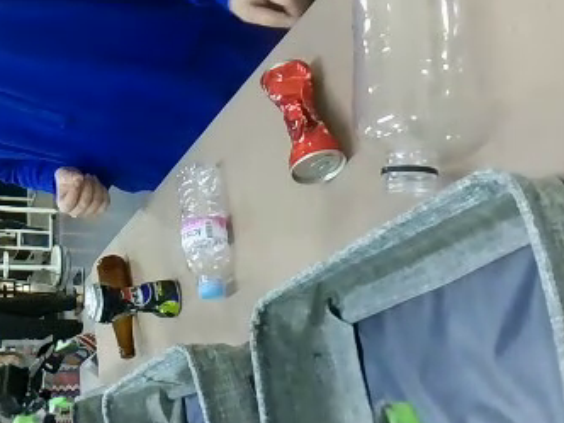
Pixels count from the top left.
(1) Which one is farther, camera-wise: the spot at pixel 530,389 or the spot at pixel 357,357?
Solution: the spot at pixel 357,357
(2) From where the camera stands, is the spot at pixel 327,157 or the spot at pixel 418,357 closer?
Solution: the spot at pixel 418,357
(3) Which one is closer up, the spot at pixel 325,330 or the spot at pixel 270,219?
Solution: the spot at pixel 325,330
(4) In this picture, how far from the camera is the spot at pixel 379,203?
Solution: roughly 0.520 m
